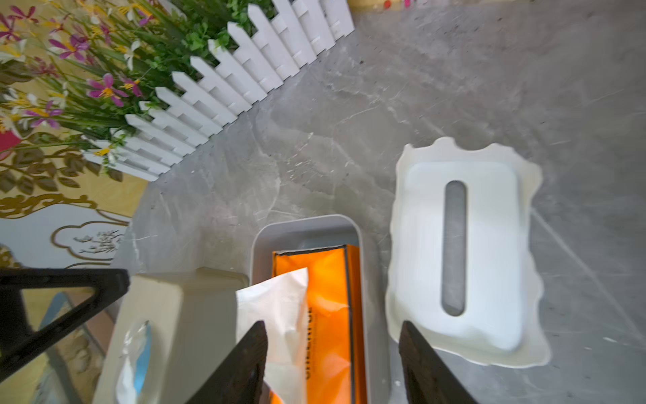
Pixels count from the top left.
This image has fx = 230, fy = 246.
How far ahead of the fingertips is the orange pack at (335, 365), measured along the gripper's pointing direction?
About 0.050m

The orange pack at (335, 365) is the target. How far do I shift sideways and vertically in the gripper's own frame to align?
Right 0.004m; down 0.110m

